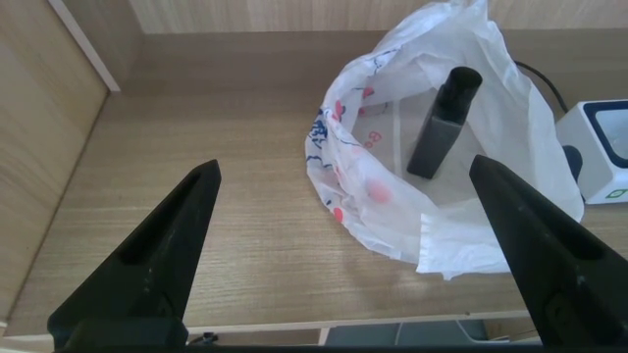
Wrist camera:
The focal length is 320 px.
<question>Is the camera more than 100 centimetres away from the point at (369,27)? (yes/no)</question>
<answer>no</answer>
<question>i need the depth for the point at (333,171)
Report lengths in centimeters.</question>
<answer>Estimated at 36.2 centimetres.</answer>
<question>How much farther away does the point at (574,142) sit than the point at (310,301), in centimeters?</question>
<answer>Depth difference is 7.3 centimetres.</answer>
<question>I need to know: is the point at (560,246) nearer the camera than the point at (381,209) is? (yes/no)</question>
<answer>yes</answer>
